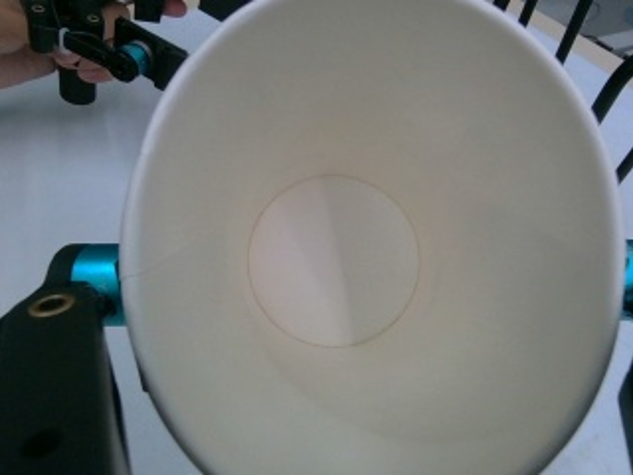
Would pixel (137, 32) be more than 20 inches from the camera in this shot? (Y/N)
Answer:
N
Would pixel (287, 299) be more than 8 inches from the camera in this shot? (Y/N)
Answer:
N
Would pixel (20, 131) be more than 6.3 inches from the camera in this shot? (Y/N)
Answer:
Y
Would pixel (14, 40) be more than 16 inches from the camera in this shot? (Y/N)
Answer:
N
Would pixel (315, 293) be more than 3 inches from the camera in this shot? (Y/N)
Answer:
Y
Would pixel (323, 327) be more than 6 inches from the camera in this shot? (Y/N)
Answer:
N
